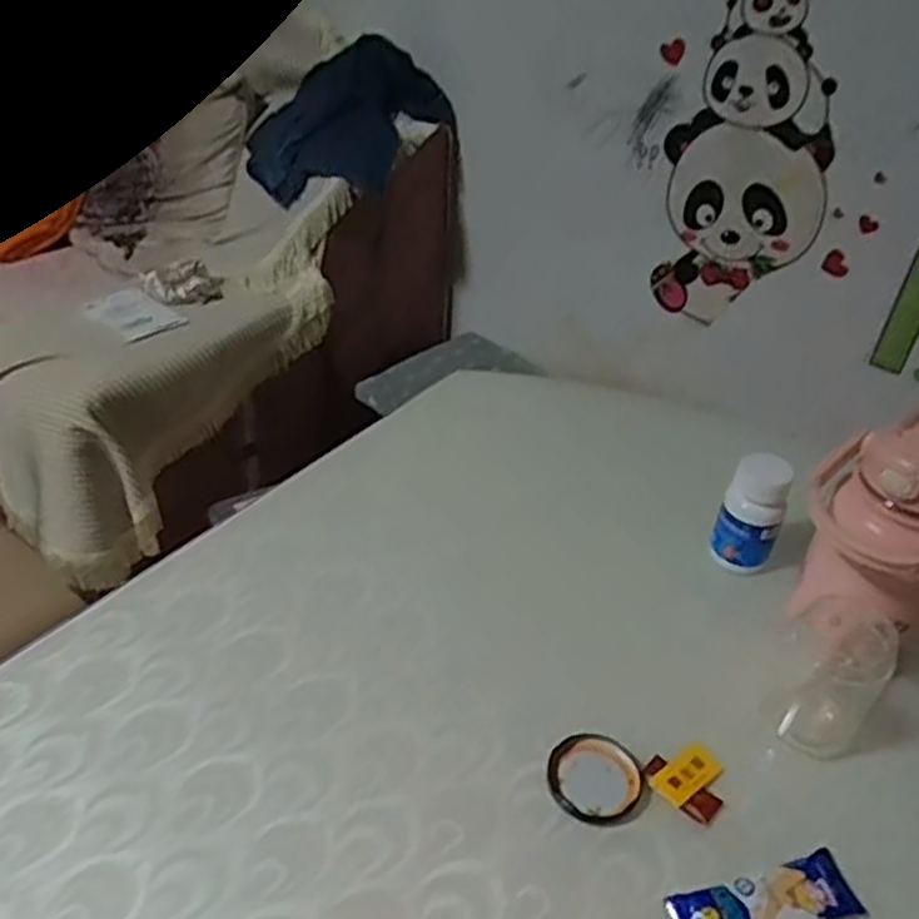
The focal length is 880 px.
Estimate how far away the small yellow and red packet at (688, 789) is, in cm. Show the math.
Edge pixels: (655, 755), (720, 809)
Physical span ~ 6.0 cm
Span in the image = sqrt((720 - 655)**2 + (809 - 755)**2) = 85 px
Depth = focal length * physical span / span in the image = 880 * 6.0 / 85 = 62.1 cm
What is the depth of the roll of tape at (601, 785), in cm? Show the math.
Edge pixels: (546, 779), (645, 779)
Physical span ~ 6.9 cm
Span in the image = 645 - 546 = 99 px
Depth = focal length * physical span / span in the image = 880 * 6.9 / 99 = 61.3 cm
